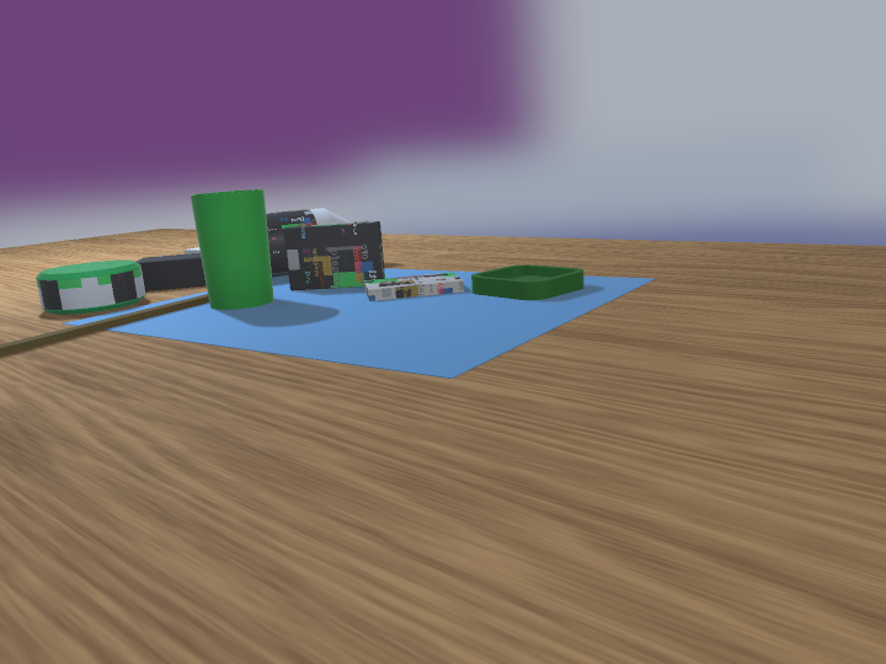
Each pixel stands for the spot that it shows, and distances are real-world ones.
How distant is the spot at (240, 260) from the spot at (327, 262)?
around 3.6 inches
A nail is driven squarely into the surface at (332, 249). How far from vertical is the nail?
around 90 degrees
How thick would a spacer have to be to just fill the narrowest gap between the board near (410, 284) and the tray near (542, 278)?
around 0.3 inches
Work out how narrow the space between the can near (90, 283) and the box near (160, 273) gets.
around 0.7 inches
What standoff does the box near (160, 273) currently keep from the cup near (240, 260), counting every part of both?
around 4.1 inches
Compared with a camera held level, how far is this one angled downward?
around 13 degrees
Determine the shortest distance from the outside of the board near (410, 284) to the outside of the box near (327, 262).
around 0.8 inches
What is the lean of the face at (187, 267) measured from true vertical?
around 0 degrees
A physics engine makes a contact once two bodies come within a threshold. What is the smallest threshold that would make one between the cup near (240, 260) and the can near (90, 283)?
around 3.2 inches
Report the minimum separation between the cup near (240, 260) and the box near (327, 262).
around 1.1 inches
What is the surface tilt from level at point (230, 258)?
around 88 degrees
